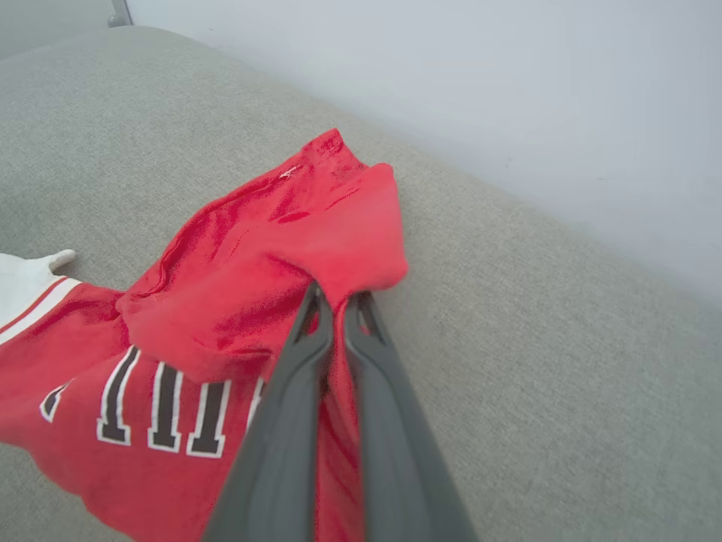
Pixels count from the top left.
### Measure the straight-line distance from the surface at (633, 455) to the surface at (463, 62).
45cm

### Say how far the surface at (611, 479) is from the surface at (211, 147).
41cm

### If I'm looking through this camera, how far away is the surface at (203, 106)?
40cm

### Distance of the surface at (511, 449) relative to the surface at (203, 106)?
44cm

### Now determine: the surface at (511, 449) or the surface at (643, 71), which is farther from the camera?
the surface at (643, 71)

